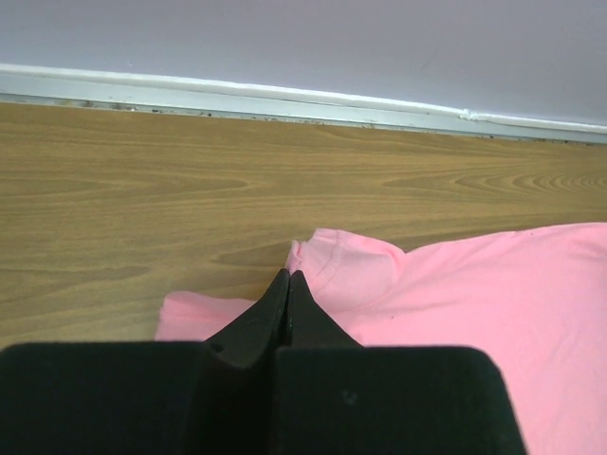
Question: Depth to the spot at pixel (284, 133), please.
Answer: I'd say 38.1 cm.

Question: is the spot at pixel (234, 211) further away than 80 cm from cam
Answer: no

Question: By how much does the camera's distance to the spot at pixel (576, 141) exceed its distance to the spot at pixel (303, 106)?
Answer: By about 14.2 cm.

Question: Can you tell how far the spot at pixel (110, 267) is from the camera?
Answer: Roughly 28.8 cm from the viewpoint.

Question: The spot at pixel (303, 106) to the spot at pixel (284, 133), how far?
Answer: Roughly 4.9 cm in a straight line.

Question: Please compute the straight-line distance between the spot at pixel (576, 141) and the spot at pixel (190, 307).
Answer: Straight line: 59.0 cm.

